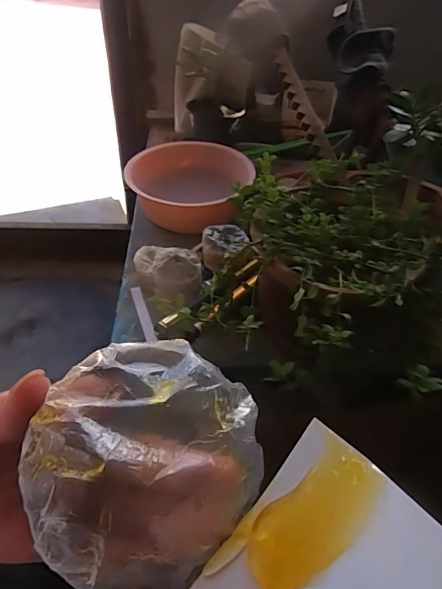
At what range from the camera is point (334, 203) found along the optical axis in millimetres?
659

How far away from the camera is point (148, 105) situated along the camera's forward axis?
129.3 centimetres

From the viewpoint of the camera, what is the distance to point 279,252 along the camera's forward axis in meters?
0.55

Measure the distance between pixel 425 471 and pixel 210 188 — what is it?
79.3cm

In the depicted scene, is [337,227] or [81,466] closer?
[81,466]

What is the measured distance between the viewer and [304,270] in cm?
52.9

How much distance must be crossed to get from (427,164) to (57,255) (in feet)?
4.88

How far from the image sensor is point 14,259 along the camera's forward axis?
173.6cm

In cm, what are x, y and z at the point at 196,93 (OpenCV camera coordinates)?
(-6.5, -53.2, 108.0)

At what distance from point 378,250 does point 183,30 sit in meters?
0.84

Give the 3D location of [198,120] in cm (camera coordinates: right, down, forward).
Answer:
(-6.2, -46.9, 109.9)

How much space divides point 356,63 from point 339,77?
0.04 meters

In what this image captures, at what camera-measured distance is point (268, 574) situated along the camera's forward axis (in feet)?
0.40

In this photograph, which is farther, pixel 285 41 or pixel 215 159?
pixel 215 159

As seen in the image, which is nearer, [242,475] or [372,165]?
[242,475]

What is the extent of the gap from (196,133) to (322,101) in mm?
367

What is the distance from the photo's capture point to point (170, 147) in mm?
1026

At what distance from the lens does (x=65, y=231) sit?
1690 millimetres

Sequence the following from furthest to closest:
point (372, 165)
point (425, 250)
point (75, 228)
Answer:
1. point (75, 228)
2. point (372, 165)
3. point (425, 250)

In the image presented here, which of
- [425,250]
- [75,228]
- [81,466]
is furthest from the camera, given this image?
[75,228]

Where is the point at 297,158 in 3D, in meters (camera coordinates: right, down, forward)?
(0.200, -0.356, 1.066)

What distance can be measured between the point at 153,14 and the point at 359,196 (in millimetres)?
839

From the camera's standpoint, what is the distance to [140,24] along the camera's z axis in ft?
3.69
